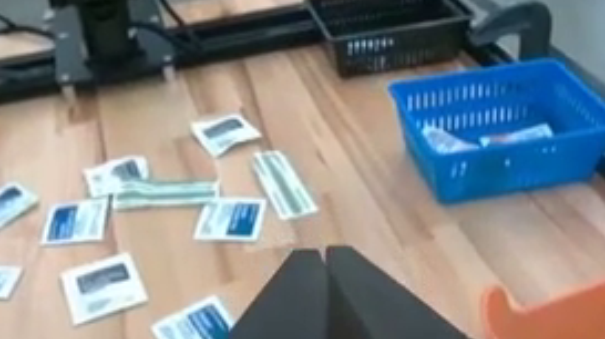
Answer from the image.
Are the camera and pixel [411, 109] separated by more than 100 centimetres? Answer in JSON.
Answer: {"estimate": false}
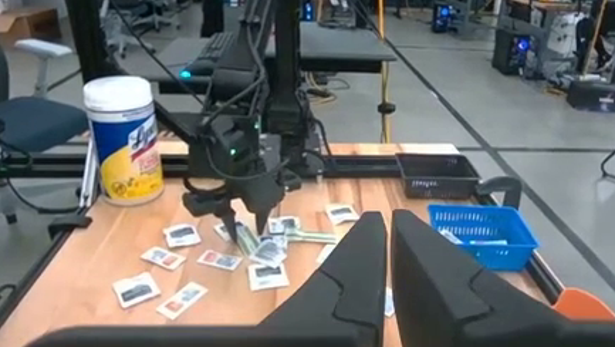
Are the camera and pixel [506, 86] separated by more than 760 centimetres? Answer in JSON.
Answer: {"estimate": false}
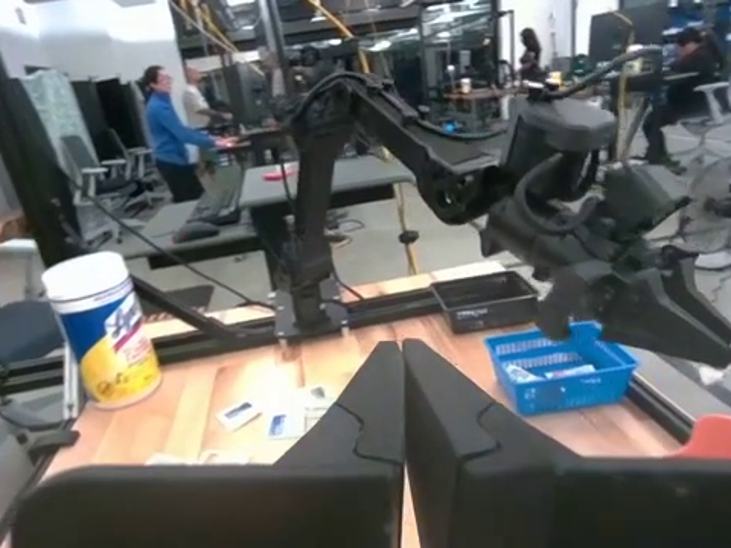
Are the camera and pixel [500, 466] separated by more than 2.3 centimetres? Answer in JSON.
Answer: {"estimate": true}
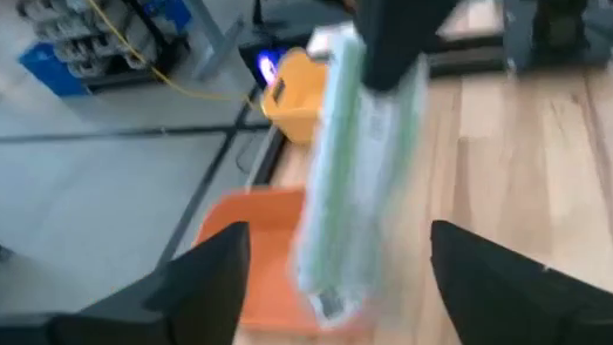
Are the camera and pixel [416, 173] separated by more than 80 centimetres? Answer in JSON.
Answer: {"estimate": false}
